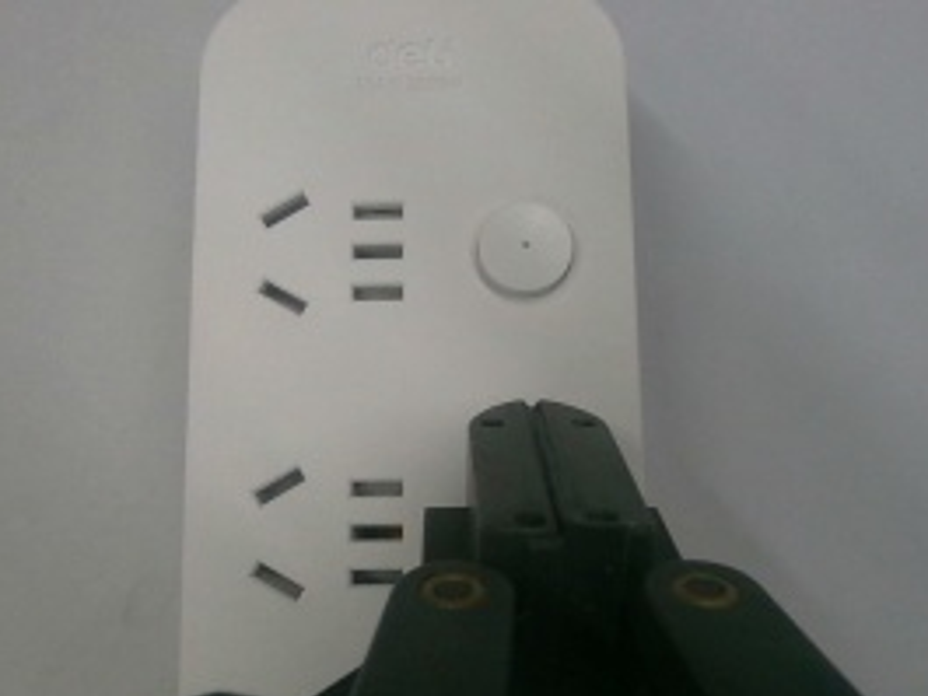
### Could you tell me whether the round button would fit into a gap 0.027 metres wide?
Yes.

